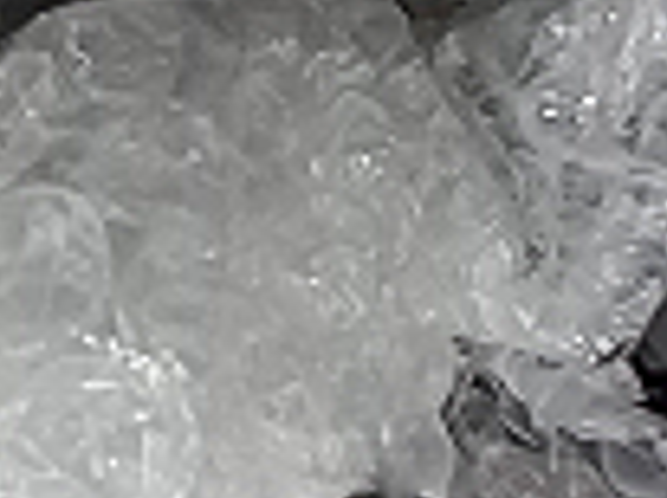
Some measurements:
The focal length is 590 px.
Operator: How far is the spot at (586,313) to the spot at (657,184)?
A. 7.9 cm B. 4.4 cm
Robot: B
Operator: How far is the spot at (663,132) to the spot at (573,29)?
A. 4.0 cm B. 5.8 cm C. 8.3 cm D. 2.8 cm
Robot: A
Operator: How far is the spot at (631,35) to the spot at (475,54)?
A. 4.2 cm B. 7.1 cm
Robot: A
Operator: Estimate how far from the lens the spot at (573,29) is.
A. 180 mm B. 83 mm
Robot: A
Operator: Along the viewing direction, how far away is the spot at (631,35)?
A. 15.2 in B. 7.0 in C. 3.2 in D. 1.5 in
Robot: B
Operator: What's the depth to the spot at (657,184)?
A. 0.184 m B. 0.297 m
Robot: A
